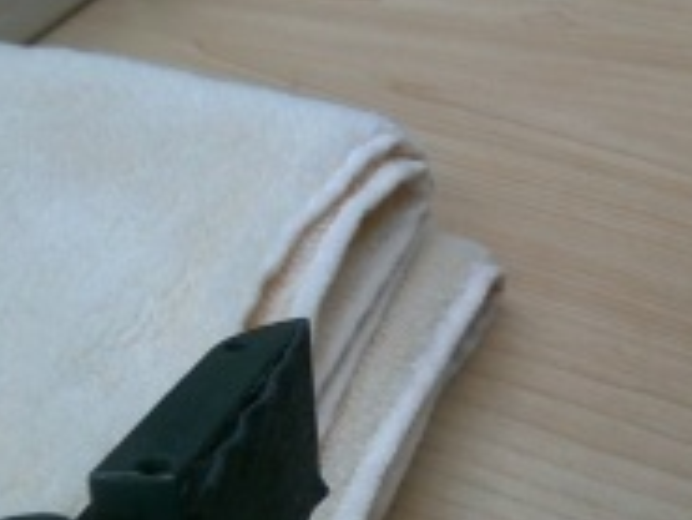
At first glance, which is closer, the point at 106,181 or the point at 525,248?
the point at 106,181

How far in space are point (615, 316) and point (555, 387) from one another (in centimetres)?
2.7

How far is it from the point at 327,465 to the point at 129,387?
0.042m

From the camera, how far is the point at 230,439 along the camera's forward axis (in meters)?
0.077

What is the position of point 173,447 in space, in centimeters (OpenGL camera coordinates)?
(-1.4, -1.6, -7.3)

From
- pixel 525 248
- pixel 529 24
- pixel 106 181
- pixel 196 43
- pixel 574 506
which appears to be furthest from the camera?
pixel 196 43

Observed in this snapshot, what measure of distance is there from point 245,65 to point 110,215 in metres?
0.139

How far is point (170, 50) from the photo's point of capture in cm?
34.4

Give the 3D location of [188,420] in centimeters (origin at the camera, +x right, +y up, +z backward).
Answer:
(-1.4, -1.5, -7.8)

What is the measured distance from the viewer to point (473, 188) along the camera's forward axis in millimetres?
250

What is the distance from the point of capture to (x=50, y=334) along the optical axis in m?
0.179

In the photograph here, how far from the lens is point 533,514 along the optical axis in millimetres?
172

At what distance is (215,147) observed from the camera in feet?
0.660

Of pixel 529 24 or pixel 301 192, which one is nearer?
pixel 301 192

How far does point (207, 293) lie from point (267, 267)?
16mm

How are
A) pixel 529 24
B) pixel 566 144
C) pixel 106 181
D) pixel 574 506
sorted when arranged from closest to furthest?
pixel 574 506
pixel 106 181
pixel 566 144
pixel 529 24

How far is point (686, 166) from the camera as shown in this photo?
0.237 metres

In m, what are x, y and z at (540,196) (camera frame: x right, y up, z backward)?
(0.059, 0.019, -0.242)

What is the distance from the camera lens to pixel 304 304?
0.556 ft

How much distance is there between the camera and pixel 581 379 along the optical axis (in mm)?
193

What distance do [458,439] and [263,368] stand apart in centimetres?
11.2

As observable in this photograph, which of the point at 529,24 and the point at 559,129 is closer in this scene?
the point at 559,129

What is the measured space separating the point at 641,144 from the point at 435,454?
0.410 ft
